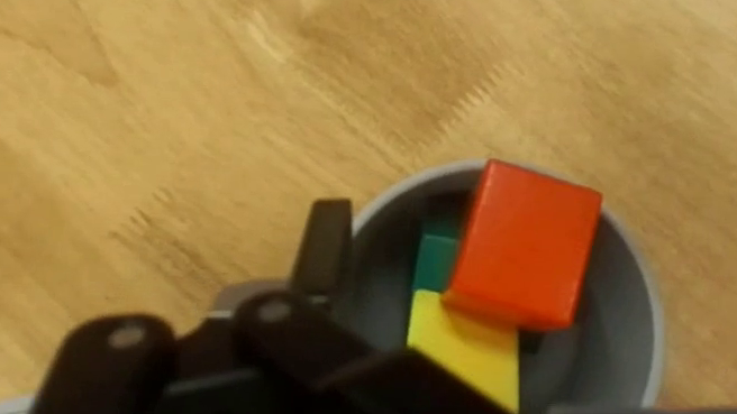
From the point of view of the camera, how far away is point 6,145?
0.861 feet

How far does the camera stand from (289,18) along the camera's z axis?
0.860 feet

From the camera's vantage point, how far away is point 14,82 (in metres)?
0.263

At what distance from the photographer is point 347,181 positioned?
261 mm

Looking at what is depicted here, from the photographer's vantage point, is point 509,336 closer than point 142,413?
No

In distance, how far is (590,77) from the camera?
0.260 meters

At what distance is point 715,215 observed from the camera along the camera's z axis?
258 mm

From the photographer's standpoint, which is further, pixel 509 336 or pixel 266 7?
pixel 266 7

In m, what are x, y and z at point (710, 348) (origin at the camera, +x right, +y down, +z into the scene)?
(0.107, 0.044, 0.257)

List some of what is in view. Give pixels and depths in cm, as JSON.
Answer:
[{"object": "red block", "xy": [529, 247], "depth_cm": 19.8}, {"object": "green block", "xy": [436, 261], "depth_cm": 21.9}, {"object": "yellow block", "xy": [467, 345], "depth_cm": 20.5}]

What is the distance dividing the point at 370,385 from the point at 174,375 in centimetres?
3.0

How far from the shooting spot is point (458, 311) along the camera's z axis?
0.209m

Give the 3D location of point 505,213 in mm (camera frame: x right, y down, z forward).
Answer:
(33, 2, 199)

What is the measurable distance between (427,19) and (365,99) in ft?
0.108

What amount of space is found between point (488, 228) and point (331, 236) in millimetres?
68

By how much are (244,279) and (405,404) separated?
17.5 cm

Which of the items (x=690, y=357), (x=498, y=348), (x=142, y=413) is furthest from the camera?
(x=690, y=357)

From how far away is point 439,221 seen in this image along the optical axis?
8.88 inches
